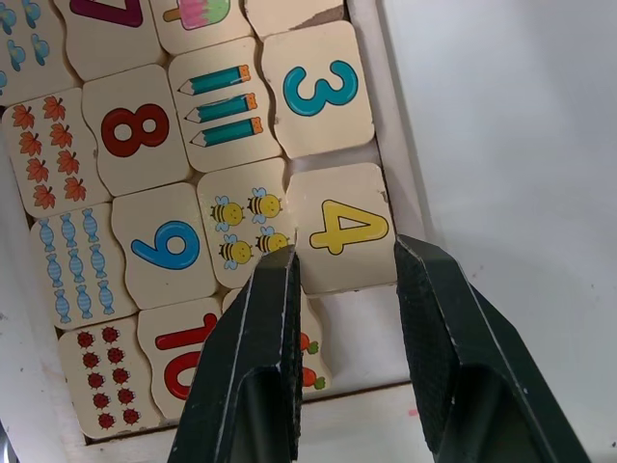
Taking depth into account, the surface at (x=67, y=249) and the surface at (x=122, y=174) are 3.1 centimeters apart.
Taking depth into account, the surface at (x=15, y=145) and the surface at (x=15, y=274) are 4.2 centimeters apart.
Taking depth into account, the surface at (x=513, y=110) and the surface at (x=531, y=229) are 3.6 centimeters apart.
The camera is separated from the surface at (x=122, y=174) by 11.3 centimeters.
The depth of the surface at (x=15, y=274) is 12.2 centimeters.
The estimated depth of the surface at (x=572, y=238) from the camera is 11.1 centimeters.
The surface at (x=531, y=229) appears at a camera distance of 11.2 centimeters.
